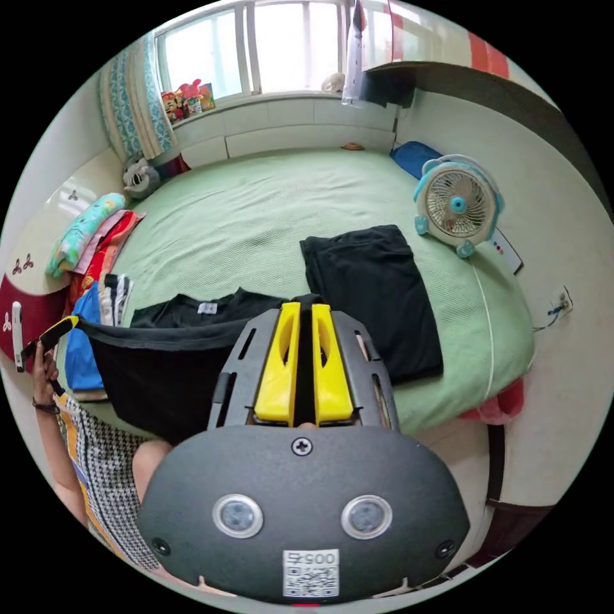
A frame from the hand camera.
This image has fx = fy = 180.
* **viewer distance to point (295, 245):** 0.473 m
* **point (185, 228) distance from lens:** 0.558 m
* **point (448, 381) camera range:** 0.298 m
* **distance point (202, 194) to point (185, 228):** 0.327 m
* **camera depth of point (215, 267):** 0.452 m
* **camera range to point (211, 209):** 0.613 m
* **point (202, 194) camera depth:** 0.710 m
